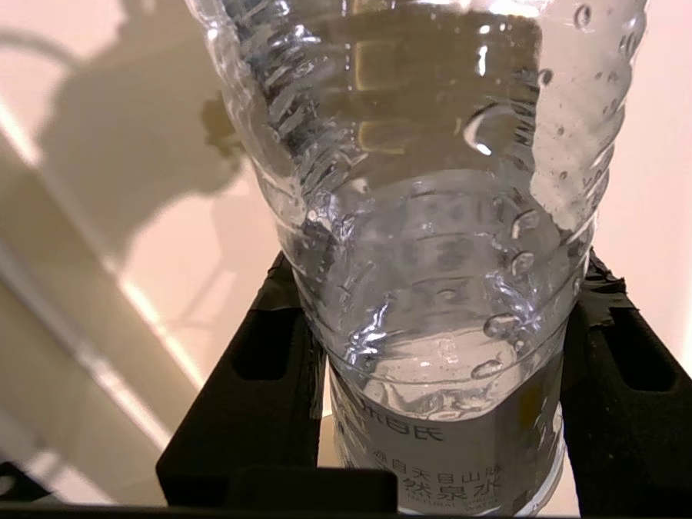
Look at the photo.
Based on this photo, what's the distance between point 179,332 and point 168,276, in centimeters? About 5.3 centimeters.
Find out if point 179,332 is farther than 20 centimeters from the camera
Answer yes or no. yes
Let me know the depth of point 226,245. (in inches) 13.2 inches or so.
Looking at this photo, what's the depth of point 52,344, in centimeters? The depth is 30.3 centimeters.
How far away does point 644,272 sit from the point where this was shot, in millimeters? I'd estimate 253 millimeters.
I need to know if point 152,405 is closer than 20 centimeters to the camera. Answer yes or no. no
